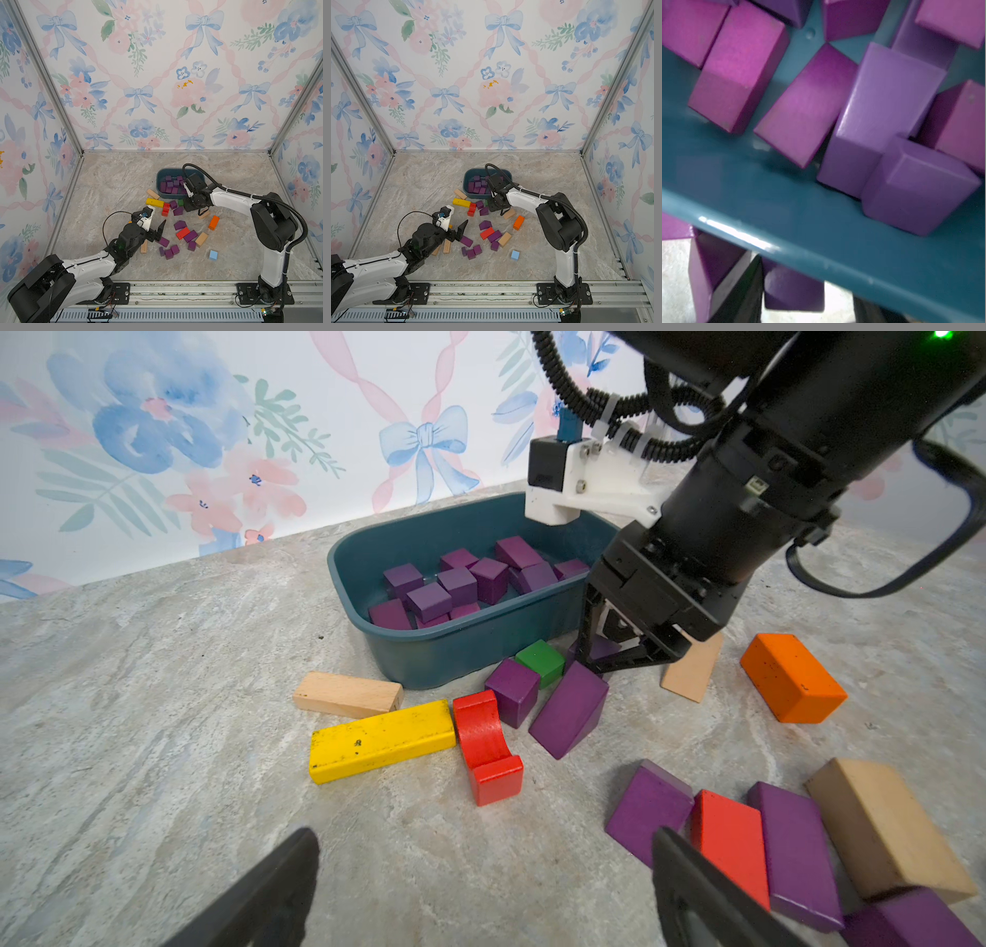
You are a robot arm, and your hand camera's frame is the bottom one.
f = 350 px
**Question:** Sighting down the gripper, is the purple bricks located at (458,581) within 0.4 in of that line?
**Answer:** no

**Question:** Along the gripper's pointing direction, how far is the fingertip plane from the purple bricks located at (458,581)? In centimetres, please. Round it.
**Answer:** 24 cm forward.

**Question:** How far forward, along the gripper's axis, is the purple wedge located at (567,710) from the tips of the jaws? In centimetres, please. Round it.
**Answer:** That'd be 12 cm.

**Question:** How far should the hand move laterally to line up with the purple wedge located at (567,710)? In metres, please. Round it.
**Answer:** 0.05 m to the right, roughly.

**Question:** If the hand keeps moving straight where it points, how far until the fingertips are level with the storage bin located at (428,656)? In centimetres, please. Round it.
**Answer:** The storage bin located at (428,656): 14 cm.

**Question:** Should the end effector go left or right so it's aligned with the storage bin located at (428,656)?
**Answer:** Left, that's it.

